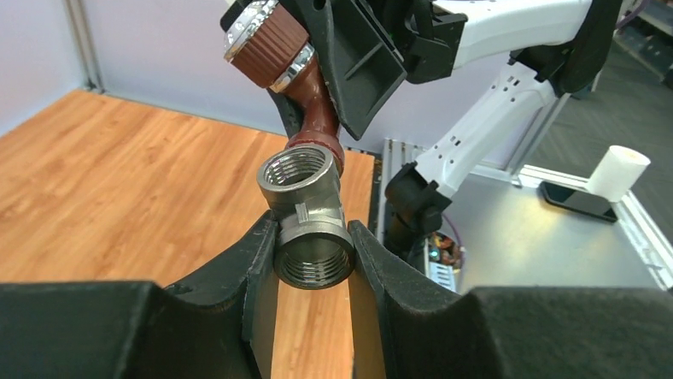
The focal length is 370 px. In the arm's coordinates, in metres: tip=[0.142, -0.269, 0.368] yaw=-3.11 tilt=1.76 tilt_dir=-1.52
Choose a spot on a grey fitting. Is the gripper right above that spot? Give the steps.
Grey fitting: pixel (314, 216)
Spot straight below the gripper: (315, 223)
Gap right in the image ≈ -0.002 m
Gap up in the image ≈ -0.017 m
Image right, in the arm's axes = (cos(yaw), sin(yaw)) = (cos(-3.11), sin(-3.11)) = (-1.000, -0.032)
Image up, in the arm's axes = (-sin(yaw), cos(yaw)) = (0.032, -1.000)
Move = gap right × image right + gap up × image up = -0.002 × (-1.000, -0.032) + (-0.017) × (0.032, -1.000) = (0.001, 0.017) m
Target = tip + move = (0.142, -0.269) + (0.001, 0.017) = (0.143, -0.252) m
Length of the move = √(0.001² + 0.017²) = 0.017 m
Lined up (within 0.02 m)? 0.017 < 0.02, so yes
